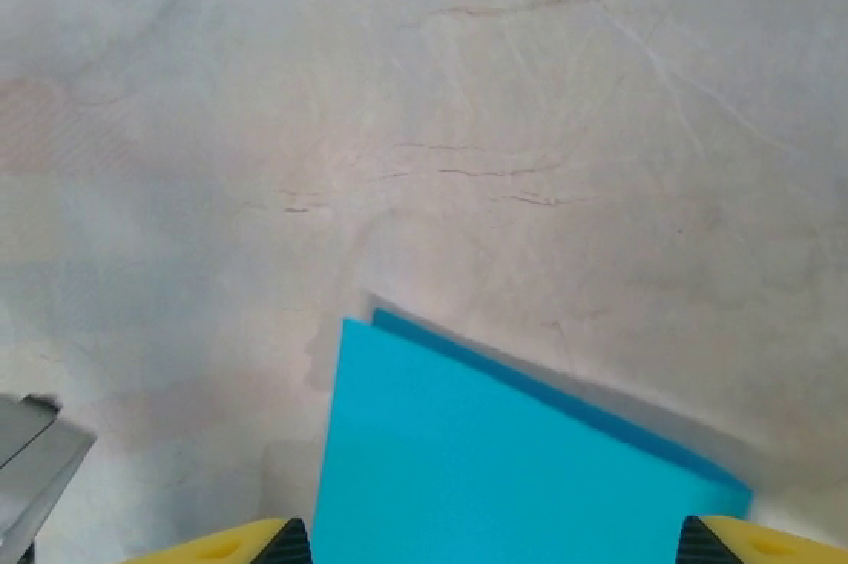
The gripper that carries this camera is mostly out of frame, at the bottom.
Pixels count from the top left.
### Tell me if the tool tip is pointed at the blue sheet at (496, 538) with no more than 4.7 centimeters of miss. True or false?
True

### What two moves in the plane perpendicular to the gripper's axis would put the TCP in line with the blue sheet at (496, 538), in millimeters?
1 millimeter right, then 31 millimeters down

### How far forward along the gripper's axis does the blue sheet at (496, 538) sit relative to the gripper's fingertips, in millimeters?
32 millimeters

